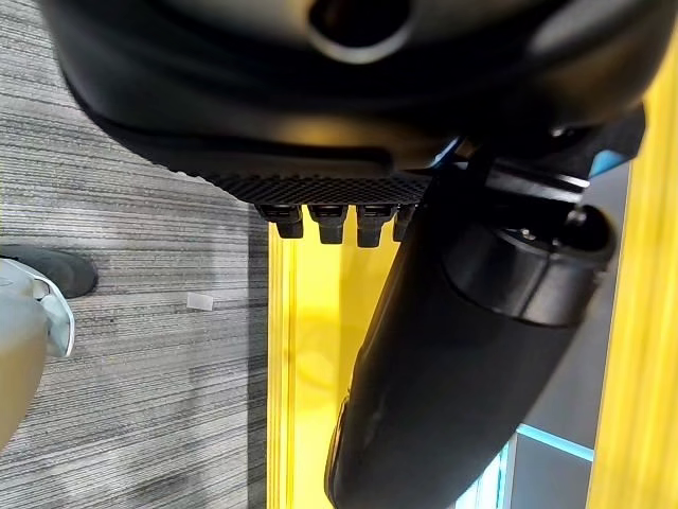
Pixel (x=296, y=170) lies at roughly 0.068 m from the camera.
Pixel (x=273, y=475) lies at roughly 0.485 m from the camera.
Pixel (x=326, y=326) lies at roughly 0.482 m from the camera.
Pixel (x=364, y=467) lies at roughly 0.085 m from the camera.
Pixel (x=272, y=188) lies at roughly 0.092 m from the camera.
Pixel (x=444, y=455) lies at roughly 0.078 m from the camera.
